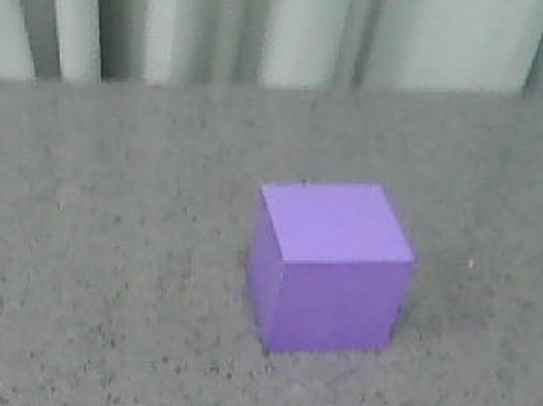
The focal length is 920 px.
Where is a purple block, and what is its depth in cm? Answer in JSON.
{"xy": [332, 257], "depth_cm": 41.3}
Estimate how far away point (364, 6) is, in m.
0.64
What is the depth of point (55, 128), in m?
0.58
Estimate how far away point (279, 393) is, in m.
0.43
